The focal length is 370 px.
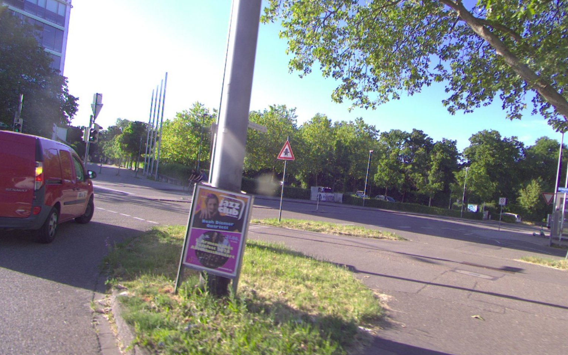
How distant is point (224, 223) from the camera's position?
3.95 meters

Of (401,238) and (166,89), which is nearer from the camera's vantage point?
(401,238)

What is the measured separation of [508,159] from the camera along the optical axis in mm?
64840

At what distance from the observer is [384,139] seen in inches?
2897

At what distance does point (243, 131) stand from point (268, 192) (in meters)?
33.1

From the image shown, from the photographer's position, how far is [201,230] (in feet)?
13.2

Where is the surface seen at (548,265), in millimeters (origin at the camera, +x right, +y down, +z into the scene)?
(8483, 2696, 11146)

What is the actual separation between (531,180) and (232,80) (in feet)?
237

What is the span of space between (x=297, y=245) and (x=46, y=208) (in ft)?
18.1

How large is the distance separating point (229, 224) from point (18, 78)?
46624mm

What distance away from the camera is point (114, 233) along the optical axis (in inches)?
340

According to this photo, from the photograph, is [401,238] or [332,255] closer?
[332,255]

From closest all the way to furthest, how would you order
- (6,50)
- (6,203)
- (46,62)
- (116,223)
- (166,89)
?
(6,203)
(116,223)
(166,89)
(46,62)
(6,50)

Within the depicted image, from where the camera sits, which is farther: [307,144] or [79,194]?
[307,144]

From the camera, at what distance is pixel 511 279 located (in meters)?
7.73

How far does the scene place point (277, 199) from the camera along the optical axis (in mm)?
33316

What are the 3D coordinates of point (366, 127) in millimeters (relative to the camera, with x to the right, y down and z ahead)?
(14023, -8142, 61480)

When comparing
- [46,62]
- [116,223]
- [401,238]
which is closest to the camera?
[116,223]

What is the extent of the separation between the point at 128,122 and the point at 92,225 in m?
59.5

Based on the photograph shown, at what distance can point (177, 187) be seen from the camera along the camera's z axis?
31.3 m

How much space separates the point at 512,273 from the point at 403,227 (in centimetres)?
1384

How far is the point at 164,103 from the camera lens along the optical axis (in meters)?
36.4

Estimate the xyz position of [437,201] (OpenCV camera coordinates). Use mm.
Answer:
(29408, 4356, 68582)
